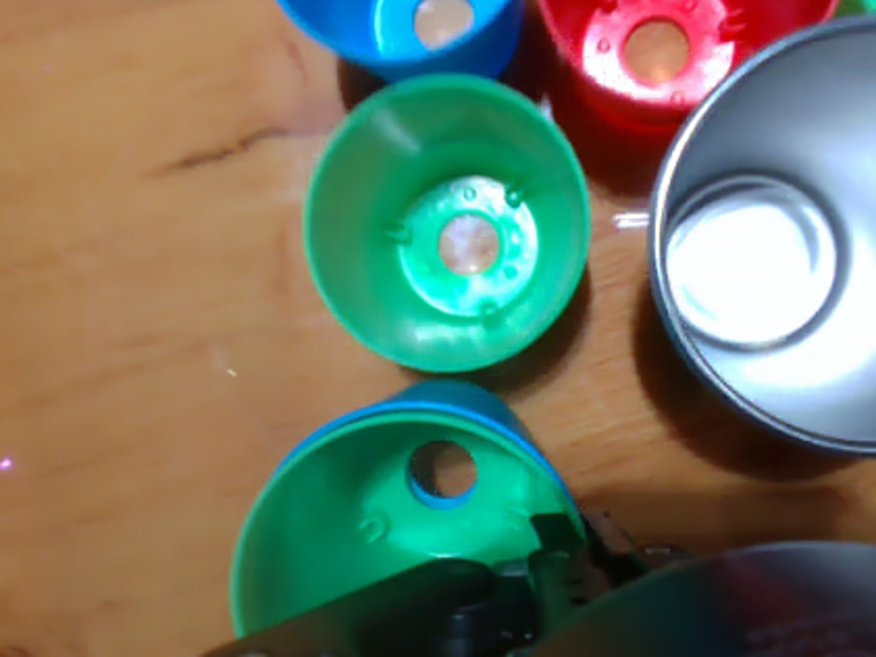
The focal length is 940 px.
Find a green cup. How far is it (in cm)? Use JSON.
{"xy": [448, 200], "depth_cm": 33.7}
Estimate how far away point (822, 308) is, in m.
0.32
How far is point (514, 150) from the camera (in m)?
0.30
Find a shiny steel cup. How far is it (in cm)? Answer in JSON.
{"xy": [858, 233], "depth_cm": 31.2}
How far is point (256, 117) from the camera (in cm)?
34.7
